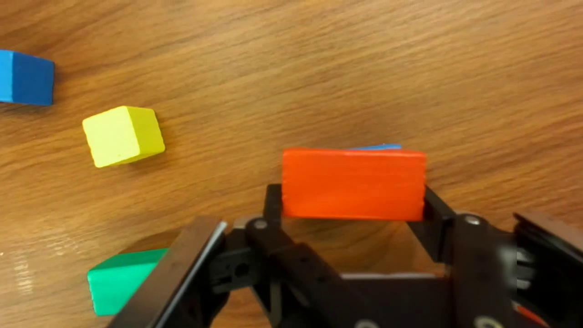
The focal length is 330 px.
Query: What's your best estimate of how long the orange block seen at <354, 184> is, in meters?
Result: around 0.063 meters
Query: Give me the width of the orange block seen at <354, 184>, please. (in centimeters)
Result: around 3.1 centimeters
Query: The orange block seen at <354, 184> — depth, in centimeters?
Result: around 14.8 centimeters
